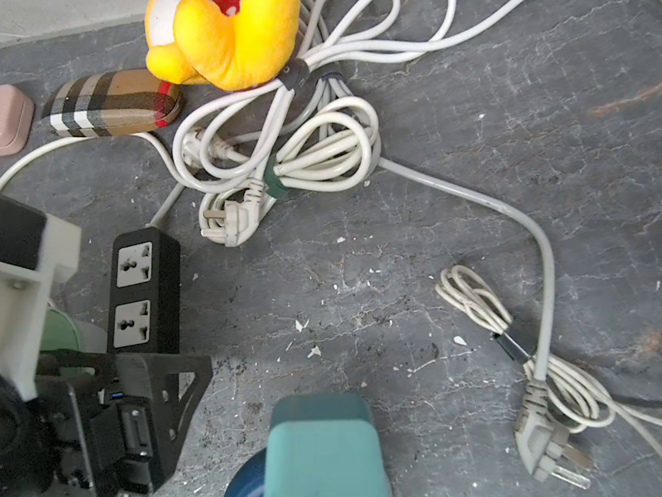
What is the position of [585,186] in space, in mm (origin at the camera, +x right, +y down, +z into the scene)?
(192, -42, 320)

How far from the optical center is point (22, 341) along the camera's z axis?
196mm

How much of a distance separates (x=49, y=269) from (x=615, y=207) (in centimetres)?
36.3

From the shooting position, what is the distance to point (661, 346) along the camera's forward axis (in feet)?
0.888

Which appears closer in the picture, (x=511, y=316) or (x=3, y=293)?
(x=3, y=293)

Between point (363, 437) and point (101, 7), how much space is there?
629 millimetres

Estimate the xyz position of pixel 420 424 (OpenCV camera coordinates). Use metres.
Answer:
(0.064, 0.118, 0.292)

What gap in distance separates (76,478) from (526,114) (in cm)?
38.0

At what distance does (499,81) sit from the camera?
0.368m

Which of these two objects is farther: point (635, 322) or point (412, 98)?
point (412, 98)

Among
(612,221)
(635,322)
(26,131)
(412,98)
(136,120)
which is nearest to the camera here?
(635,322)

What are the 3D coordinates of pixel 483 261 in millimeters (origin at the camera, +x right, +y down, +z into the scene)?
(116, 10, 320)

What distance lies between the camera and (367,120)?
0.365 m

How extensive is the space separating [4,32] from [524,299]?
0.718 m

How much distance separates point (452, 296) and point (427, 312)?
0.029 meters

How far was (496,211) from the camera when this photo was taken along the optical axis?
330mm

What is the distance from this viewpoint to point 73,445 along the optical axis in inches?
7.64

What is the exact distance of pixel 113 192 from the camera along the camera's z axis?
44.2cm

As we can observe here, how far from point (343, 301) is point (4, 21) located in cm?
59.3

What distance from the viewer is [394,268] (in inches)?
13.24

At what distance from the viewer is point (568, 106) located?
344mm

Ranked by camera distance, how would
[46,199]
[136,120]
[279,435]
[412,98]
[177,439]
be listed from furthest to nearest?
[46,199] → [136,120] → [412,98] → [177,439] → [279,435]

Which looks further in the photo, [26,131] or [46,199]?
[26,131]
